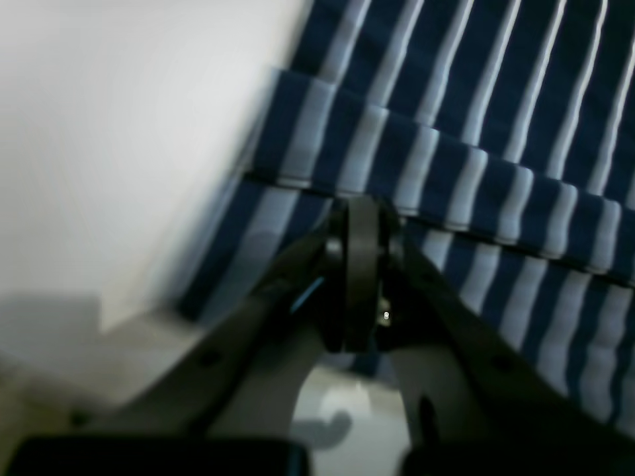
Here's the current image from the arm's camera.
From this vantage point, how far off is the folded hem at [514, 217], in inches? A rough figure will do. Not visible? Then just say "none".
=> Approx. 7 inches
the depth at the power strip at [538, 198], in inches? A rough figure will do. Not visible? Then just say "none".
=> none
